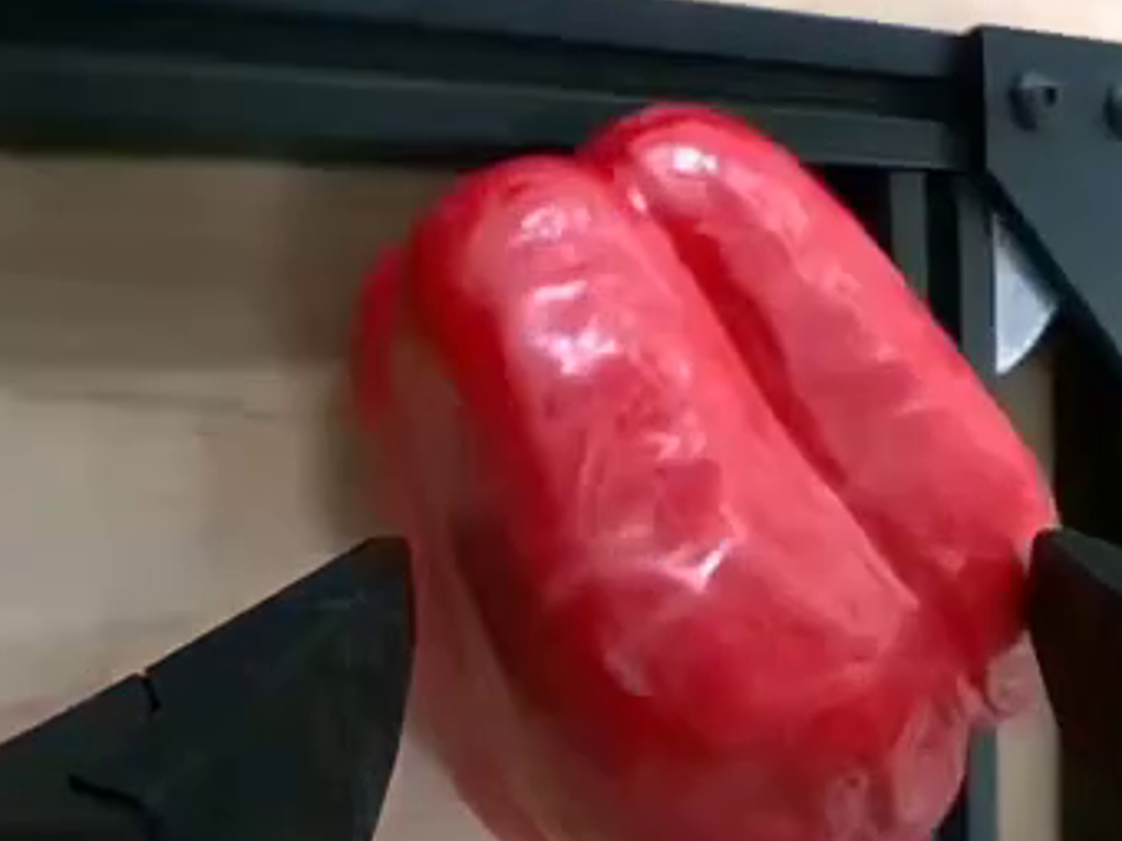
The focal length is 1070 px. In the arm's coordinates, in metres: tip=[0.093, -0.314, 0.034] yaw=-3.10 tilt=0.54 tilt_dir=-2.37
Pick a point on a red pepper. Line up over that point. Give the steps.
Red pepper: pixel (694, 512)
Where the gripper would land: (738, 572)
Gap right in the picture ~ -0.011 m
Gap up in the picture ~ 0.007 m
Picture right, in the arm's axes = (cos(yaw), sin(yaw)) = (cos(-3.10), sin(-3.10)) = (-0.999, -0.042)
Picture up, in the arm's axes = (-sin(yaw), cos(yaw)) = (0.042, -0.999)
Move = gap right * picture right + gap up * picture up = -0.011 * (-0.999, -0.042) + 0.007 * (0.042, -0.999) = (0.011, -0.007) m
New position = tip + move = (0.093, -0.314) + (0.011, -0.007) = (0.104, -0.321) m
Length of the move = sqrt(0.011**2 + (-0.007)**2) = 0.013 m
Lined up already (within 0.02 m)? 0.013 < 0.02, so yes
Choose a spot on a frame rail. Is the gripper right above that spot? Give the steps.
Frame rail: pixel (288, 80)
Where the gripper would land: (738, 572)
Gap right in the picture ~ -0.040 m
Gap up in the picture ~ 0.055 m
Picture right, in the arm's axes = (cos(yaw), sin(yaw)) = (cos(-3.10), sin(-3.10)) = (-0.999, -0.042)
Picture up, in the arm's axes = (-sin(yaw), cos(yaw)) = (0.042, -0.999)
Move = gap right * picture right + gap up * picture up = -0.040 * (-0.999, -0.042) + 0.055 * (0.042, -0.999) = (0.042, -0.053) m
New position = tip + move = (0.093, -0.314) + (0.042, -0.053) = (0.135, -0.367) m
Length of the move = sqrt(0.042**2 + (-0.053)**2) = 0.068 m
Lined up (within 0.02 m)? 0.068 >= 0.02, so no
